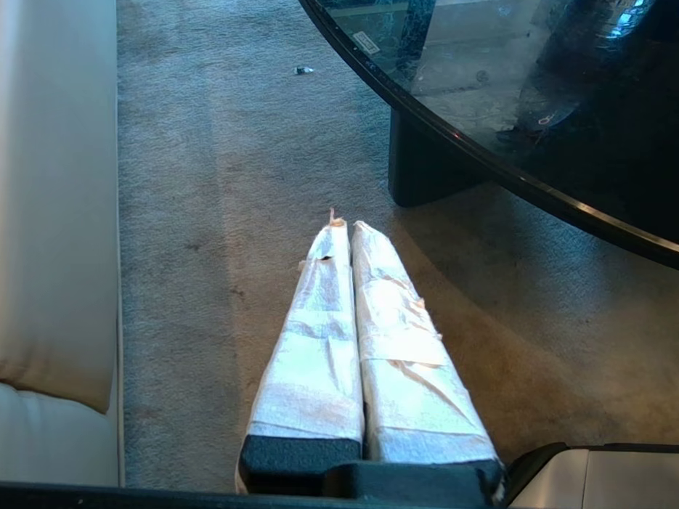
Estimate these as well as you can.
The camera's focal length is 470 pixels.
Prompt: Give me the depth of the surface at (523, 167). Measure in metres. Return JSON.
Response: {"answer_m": 0.338}

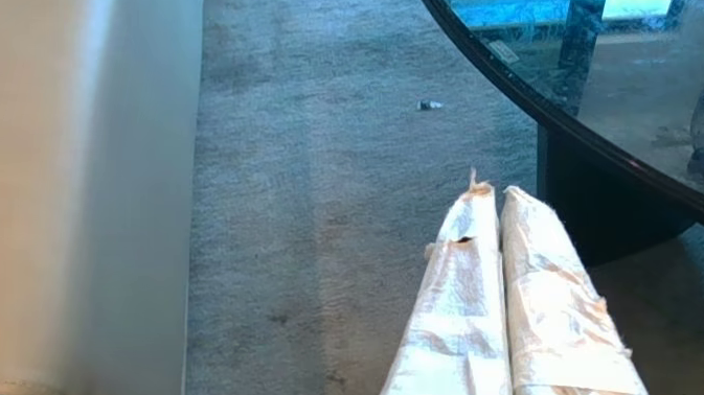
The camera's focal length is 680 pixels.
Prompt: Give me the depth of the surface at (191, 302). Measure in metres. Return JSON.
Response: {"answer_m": 0.888}

